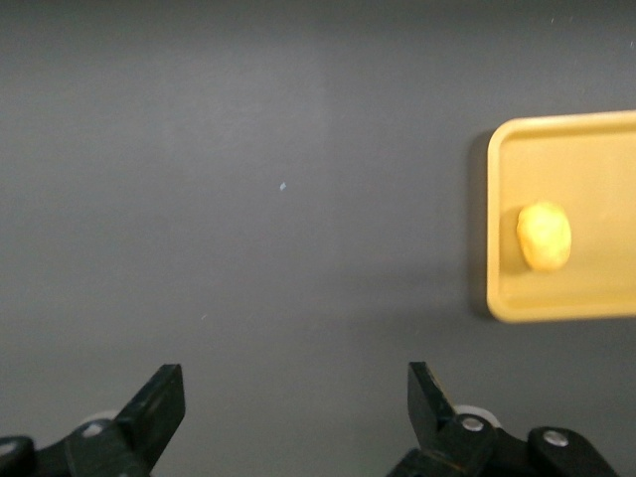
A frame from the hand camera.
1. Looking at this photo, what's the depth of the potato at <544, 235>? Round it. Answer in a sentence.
The potato at <544, 235> has a depth from the camera of 18 inches.
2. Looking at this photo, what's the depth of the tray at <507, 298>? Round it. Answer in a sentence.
The tray at <507, 298> has a depth from the camera of 21 inches.
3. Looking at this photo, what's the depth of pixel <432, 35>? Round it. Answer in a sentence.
Pixel <432, 35> has a depth from the camera of 19 inches.
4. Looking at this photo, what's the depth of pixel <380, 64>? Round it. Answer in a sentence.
Pixel <380, 64> has a depth from the camera of 20 inches.
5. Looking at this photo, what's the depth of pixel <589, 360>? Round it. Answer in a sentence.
Pixel <589, 360> has a depth from the camera of 22 inches.
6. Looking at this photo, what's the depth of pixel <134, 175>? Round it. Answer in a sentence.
Pixel <134, 175> has a depth from the camera of 21 inches.
